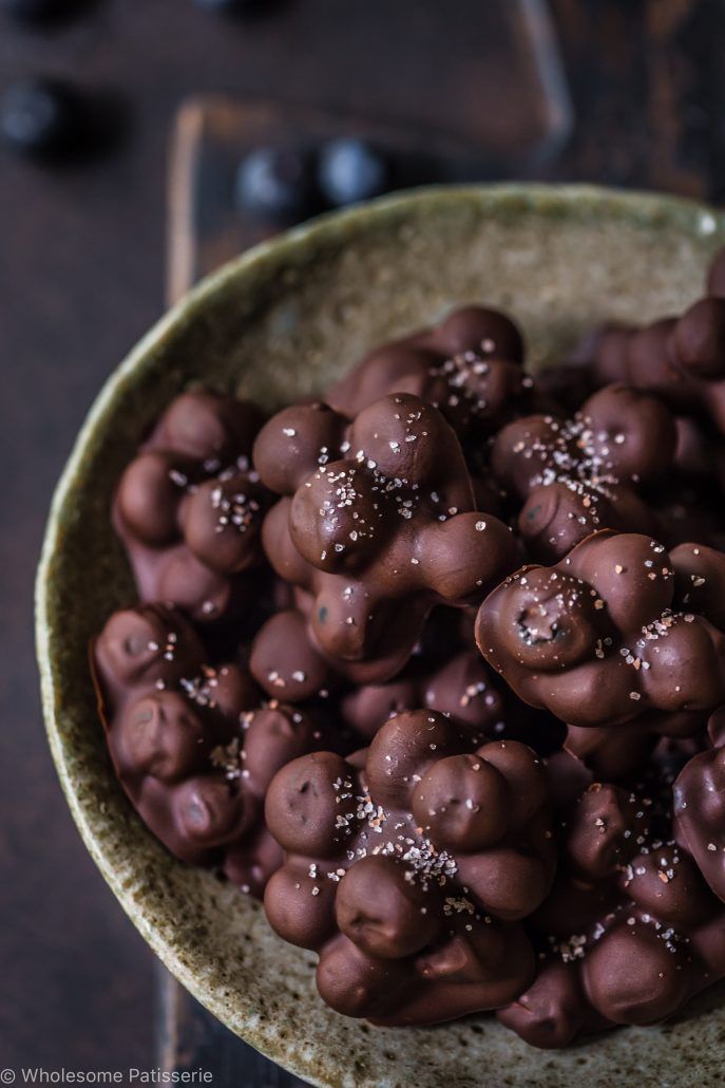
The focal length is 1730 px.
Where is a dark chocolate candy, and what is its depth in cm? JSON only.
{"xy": [413, 869], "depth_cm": 26.3}
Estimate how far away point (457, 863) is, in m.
0.265
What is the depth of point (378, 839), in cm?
26.9
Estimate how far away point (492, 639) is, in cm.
26.3
